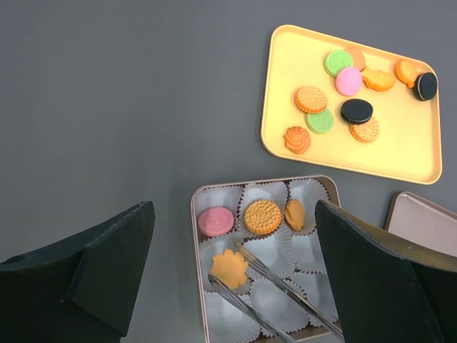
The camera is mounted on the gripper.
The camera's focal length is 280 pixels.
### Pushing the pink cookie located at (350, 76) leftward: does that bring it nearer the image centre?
Yes

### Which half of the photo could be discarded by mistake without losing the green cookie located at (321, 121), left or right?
Left

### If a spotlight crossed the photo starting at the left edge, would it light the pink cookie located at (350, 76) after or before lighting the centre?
After

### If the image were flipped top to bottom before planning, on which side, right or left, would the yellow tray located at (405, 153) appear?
Right

